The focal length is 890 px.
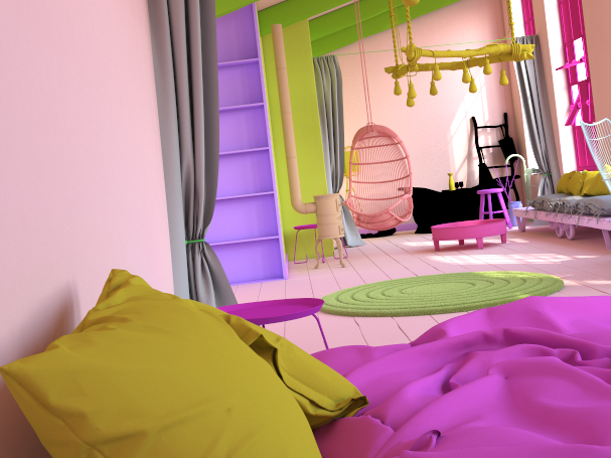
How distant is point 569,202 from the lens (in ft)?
33.2

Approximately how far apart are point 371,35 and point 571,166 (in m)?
4.06

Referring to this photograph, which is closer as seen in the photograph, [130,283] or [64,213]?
[130,283]

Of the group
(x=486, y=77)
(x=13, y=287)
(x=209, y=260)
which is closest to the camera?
(x=13, y=287)

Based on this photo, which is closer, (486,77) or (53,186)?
(53,186)

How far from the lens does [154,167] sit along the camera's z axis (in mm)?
4379

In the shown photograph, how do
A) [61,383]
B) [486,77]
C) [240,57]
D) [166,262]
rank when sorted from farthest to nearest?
1. [486,77]
2. [240,57]
3. [166,262]
4. [61,383]

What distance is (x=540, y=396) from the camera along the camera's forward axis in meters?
2.36

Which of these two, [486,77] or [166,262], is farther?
[486,77]

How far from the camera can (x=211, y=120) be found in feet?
15.9

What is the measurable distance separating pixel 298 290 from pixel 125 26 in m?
4.74

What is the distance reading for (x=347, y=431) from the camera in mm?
2390

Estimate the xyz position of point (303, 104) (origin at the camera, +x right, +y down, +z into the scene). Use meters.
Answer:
(-0.03, -1.62, 11.50)

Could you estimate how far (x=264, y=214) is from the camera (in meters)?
9.61

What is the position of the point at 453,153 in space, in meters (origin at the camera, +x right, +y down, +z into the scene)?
(2.44, -1.25, 14.83)

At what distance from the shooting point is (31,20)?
2383mm

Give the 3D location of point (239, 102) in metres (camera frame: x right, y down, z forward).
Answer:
(-0.72, -1.37, 9.54)

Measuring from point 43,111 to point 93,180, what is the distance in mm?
560

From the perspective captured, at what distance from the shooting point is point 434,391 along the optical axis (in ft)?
8.58

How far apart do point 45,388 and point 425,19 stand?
1390 centimetres

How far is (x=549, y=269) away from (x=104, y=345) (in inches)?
266

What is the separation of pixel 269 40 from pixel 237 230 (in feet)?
10.1

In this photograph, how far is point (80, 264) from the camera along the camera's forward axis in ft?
8.71
